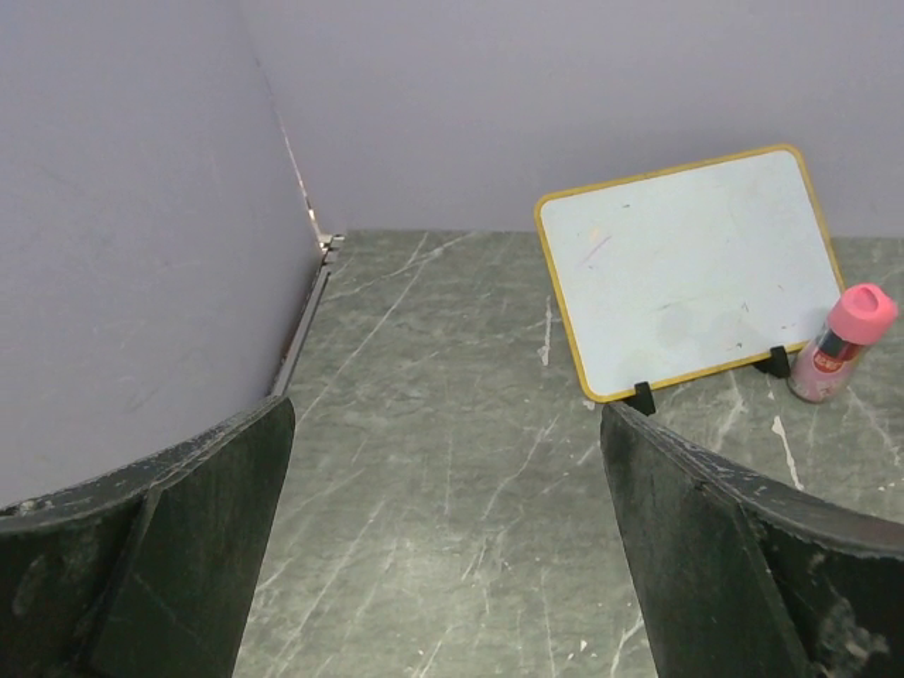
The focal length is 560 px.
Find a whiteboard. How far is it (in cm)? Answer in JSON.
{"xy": [688, 269], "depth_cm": 55.5}
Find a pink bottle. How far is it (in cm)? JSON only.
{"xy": [865, 311], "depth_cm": 44.9}
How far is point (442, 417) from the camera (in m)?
0.56
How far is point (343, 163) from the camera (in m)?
0.69
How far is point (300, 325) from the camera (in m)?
0.67
